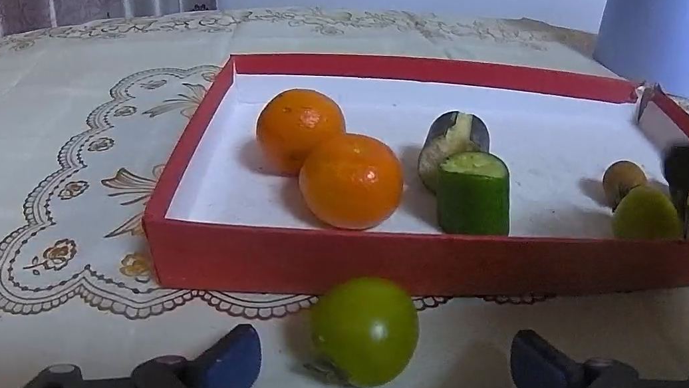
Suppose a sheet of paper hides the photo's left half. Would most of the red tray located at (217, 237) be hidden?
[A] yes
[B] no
A
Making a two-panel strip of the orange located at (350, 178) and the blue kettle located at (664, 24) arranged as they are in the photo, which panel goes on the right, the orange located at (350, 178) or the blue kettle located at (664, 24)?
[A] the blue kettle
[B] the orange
A
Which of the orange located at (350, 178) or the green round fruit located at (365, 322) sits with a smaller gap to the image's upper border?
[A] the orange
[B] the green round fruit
A
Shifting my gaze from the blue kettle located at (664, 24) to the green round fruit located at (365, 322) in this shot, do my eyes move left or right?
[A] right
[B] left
B
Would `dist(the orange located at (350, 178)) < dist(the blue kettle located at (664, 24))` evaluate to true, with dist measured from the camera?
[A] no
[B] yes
B
